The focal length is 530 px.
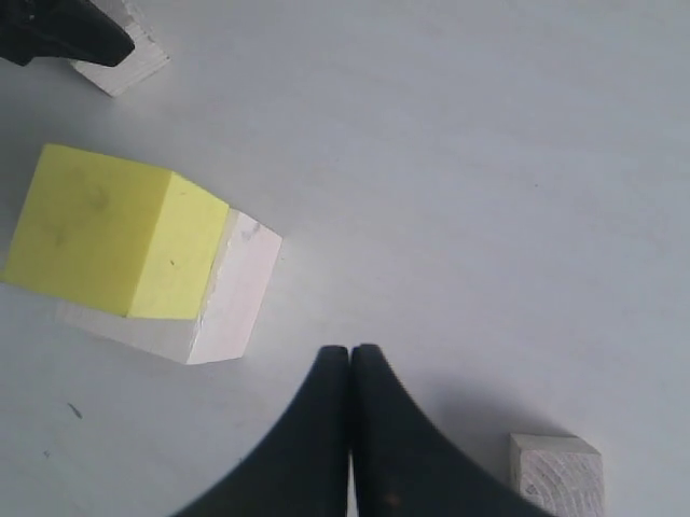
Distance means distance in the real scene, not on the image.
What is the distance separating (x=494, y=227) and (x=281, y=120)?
15.5 centimetres

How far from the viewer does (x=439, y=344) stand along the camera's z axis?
313 millimetres

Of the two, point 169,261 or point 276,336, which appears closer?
point 169,261

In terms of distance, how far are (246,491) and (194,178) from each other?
314 millimetres

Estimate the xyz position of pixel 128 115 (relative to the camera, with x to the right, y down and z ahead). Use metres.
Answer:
(-0.150, -0.086, 0.376)

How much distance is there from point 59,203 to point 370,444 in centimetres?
18.4

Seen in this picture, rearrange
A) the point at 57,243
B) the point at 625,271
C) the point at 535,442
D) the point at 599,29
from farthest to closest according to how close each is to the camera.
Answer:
the point at 599,29 → the point at 625,271 → the point at 535,442 → the point at 57,243

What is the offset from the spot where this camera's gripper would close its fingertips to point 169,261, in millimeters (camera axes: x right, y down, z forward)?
(-73, -24, 101)

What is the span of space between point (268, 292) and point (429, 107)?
156 mm

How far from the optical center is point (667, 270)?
0.30 metres

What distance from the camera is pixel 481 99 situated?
0.34 metres

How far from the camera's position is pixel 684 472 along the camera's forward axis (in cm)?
28.2

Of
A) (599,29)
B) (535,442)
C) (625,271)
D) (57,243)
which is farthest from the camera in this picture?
(599,29)

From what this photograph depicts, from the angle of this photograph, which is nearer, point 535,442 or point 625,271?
point 535,442

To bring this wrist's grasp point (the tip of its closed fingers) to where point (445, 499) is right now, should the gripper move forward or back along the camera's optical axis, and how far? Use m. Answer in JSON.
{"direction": "back", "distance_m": 0.057}

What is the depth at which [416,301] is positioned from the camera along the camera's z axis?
0.32 m

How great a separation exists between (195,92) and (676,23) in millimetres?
308

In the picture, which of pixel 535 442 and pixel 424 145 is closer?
pixel 535 442

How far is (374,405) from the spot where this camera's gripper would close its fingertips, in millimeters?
32

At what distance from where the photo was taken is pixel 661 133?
1.028 feet

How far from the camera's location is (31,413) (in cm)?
34.9

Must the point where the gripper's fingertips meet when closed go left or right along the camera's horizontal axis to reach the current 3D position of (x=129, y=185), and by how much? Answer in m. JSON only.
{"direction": "left", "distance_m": 0.085}

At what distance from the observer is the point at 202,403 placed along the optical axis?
331 mm

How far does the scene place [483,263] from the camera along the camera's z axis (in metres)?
0.32

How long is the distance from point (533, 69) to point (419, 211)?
0.372 feet

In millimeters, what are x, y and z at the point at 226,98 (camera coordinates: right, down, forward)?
(-80, -96, 365)

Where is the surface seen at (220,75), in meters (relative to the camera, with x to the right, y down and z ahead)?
(-0.085, -0.112, 0.369)
